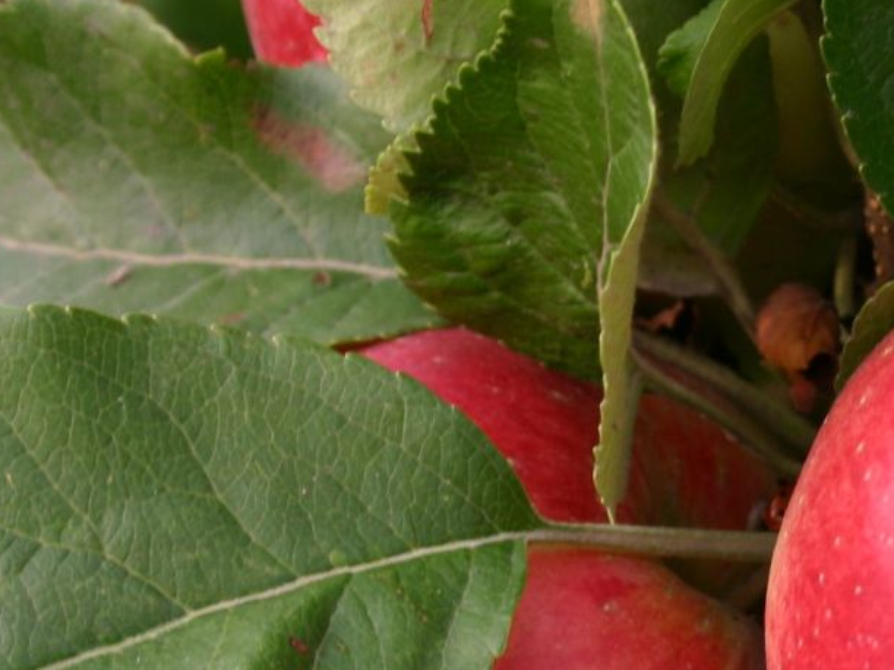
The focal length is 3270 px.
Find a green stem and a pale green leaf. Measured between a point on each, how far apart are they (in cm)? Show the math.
Green stem: at (663, 541), depth ≈ 27.4 cm
Pale green leaf: at (543, 182), depth ≈ 26.3 cm
Offset across the image ≈ 3.0 cm
Depth offset = 27.4 − 26.3 = 1.1 cm
Distance = √(offset across the image² + depth offset²) = √(3.0² + 1.1²) = 3.2 cm
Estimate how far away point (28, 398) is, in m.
0.259
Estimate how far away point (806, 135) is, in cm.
29.0
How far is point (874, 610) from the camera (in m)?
0.241
